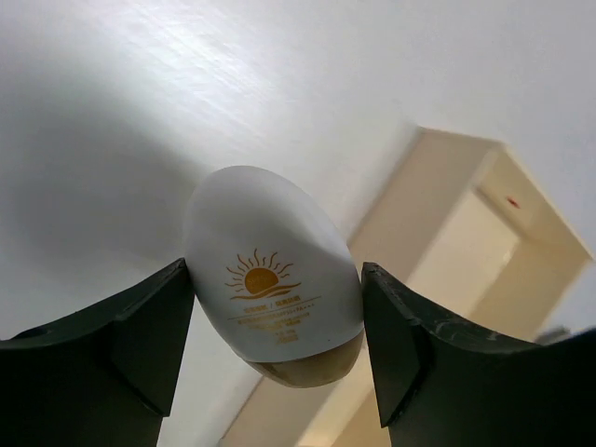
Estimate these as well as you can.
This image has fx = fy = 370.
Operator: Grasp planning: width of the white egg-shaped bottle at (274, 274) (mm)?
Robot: 58 mm.
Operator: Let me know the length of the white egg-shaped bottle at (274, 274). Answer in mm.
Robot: 87 mm.
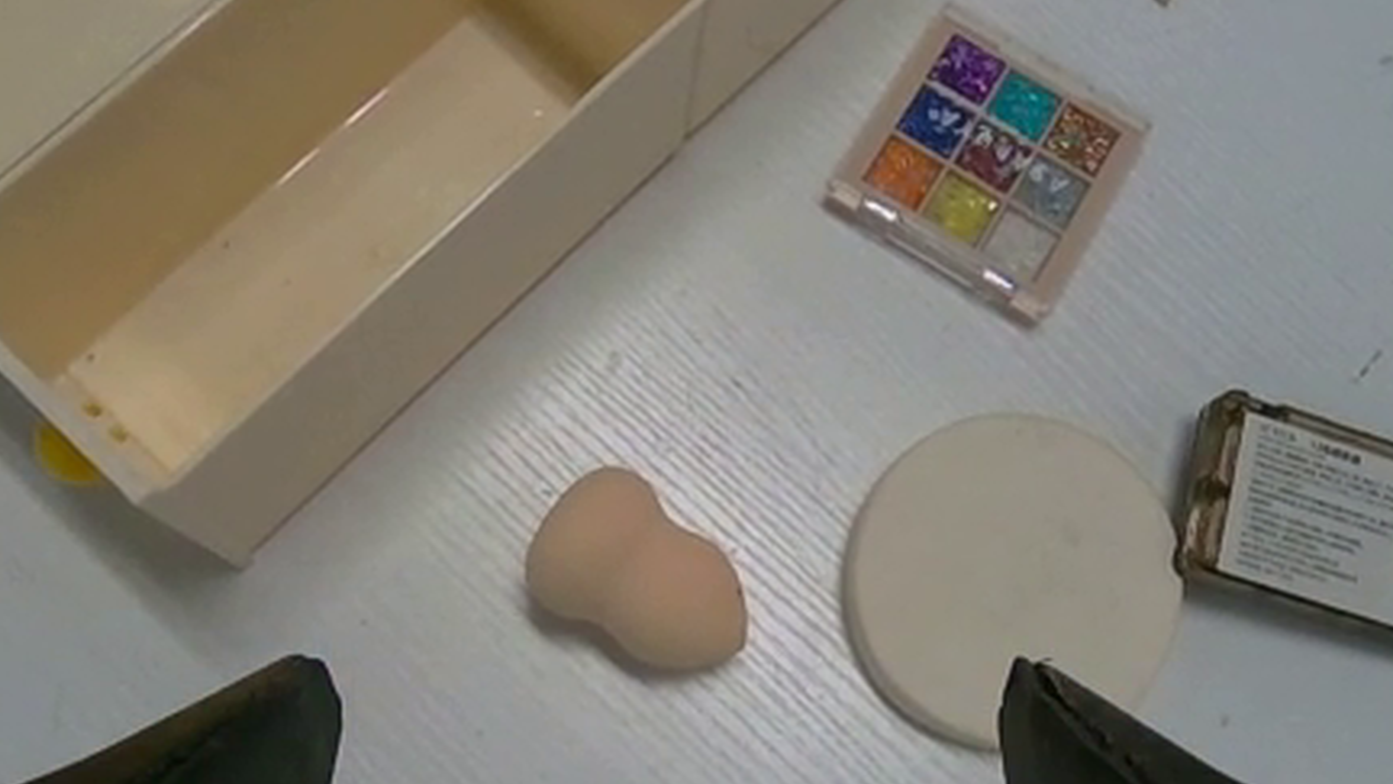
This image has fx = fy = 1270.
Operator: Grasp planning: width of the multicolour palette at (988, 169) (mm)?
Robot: 69 mm.
